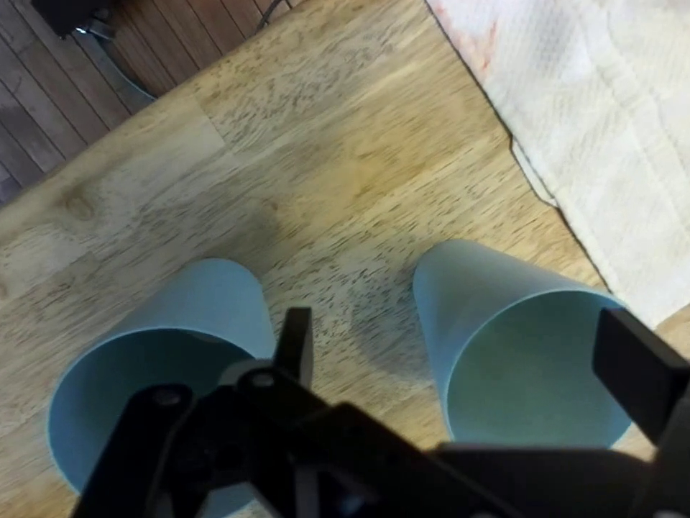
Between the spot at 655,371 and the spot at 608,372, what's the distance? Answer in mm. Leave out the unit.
25
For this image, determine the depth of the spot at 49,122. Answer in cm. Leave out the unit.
115.3
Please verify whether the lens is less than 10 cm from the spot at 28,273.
No
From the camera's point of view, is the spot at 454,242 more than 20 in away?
No
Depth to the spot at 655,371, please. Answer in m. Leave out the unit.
0.127
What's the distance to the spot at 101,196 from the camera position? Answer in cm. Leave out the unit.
29.5
